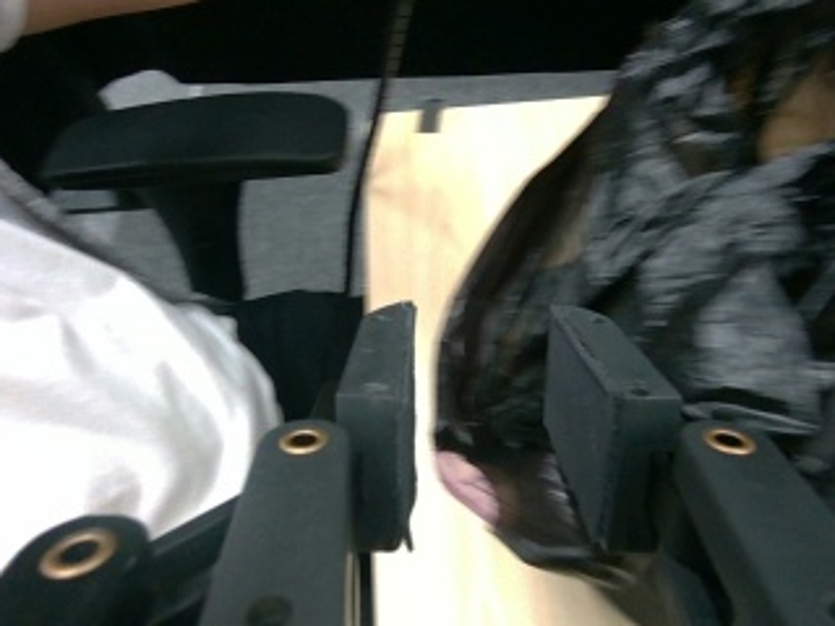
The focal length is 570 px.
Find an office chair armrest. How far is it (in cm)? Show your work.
Position in the image: (243, 136)
Edge pixels: (51, 152), (345, 128)
Span in the image = √((345 - 51)² + (152 - 128)²) = 295 px
Real span ≈ 25.5 cm
Distance = focal length × real span / span in the image = 570 × 25.5 / 295 = 49.3 cm
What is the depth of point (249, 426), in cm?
38.9
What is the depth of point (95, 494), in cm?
28.1
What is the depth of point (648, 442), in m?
0.074
